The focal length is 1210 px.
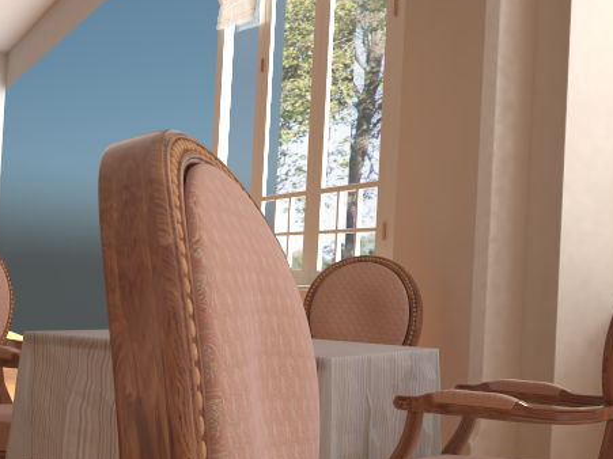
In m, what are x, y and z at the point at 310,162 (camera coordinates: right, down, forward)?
(0.02, -0.35, 6.25)

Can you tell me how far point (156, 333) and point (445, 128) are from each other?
3.33 meters

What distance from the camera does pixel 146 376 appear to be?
682mm

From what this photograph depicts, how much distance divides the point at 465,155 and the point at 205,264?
3142mm

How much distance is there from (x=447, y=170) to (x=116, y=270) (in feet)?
10.7

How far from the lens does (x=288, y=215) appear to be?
6.48 metres

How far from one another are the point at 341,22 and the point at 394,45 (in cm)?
65

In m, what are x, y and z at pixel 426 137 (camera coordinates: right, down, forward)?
(0.39, -0.30, 4.07)

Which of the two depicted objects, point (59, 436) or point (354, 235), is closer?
point (59, 436)

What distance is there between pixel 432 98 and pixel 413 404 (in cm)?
168

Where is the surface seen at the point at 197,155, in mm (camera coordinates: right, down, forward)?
(-79, -54, 871)

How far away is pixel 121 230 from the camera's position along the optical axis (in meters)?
0.72

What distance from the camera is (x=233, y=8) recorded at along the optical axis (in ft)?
24.3

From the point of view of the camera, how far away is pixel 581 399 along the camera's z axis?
2923 millimetres

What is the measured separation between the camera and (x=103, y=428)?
2689 millimetres

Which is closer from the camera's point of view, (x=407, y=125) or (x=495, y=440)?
(x=495, y=440)

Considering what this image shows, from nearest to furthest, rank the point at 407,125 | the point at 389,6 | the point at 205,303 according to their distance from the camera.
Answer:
the point at 205,303
the point at 407,125
the point at 389,6

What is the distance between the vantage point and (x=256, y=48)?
23.5 feet

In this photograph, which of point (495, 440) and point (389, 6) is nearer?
point (495, 440)

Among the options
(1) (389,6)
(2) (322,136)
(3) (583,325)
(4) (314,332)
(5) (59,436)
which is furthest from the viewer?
(2) (322,136)

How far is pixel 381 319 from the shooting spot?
12.4 ft

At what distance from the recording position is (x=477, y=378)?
3.71 m

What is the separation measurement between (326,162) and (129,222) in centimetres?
538
